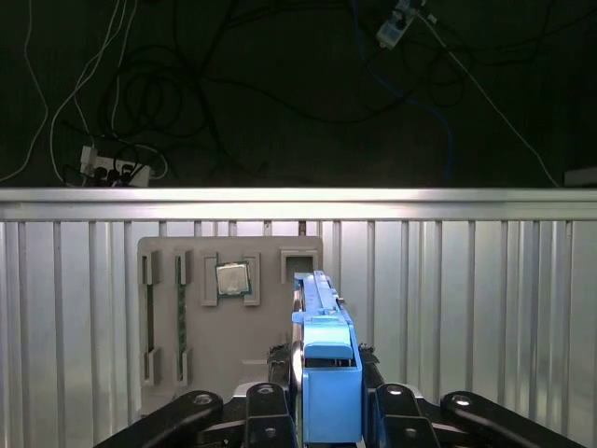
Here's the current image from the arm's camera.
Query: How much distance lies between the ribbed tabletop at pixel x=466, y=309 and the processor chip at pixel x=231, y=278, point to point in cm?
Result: approximately 27.7 cm
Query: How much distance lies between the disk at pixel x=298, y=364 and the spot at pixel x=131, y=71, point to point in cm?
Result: approximately 136.2 cm
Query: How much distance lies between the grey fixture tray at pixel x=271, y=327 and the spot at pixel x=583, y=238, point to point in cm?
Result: approximately 38.5 cm
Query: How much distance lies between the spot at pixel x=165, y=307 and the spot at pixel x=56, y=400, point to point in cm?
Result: approximately 17.0 cm
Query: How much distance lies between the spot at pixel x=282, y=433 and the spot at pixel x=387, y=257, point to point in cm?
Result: approximately 35.7 cm
